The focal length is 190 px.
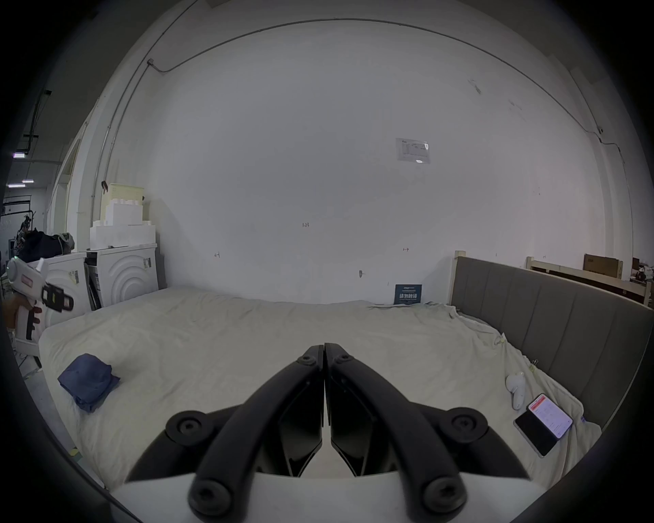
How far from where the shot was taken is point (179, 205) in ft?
3.979

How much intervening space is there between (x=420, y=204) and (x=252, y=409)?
124.8 centimetres

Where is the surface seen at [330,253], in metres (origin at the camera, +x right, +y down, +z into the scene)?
(0.019, -0.049, 1.154)

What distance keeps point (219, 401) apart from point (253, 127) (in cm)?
151.7

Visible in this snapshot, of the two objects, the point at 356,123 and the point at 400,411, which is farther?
the point at 356,123

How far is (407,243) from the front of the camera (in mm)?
1105

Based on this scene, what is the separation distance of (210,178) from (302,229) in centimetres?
81.4

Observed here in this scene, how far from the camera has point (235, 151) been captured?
3.690 feet

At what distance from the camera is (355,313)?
964mm

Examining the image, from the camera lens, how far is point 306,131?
1070 mm

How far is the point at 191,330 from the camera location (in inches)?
25.54

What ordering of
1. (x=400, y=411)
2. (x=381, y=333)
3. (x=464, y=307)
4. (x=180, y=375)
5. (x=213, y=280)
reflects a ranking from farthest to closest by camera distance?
(x=213, y=280)
(x=464, y=307)
(x=381, y=333)
(x=180, y=375)
(x=400, y=411)

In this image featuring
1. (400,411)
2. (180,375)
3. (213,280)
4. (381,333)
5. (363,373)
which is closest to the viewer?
(400,411)

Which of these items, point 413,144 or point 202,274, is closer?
point 413,144

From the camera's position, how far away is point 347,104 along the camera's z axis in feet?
3.338

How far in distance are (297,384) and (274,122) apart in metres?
1.473

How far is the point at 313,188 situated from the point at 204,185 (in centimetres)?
83.0

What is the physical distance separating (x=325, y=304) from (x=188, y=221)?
120.1cm

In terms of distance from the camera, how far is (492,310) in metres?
0.617

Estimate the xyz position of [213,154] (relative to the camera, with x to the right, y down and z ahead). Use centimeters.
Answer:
(-85.6, -80.6, 114.0)

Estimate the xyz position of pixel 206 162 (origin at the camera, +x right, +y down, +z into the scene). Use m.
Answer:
(-0.915, -0.749, 1.153)

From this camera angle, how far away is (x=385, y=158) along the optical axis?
3.449 feet
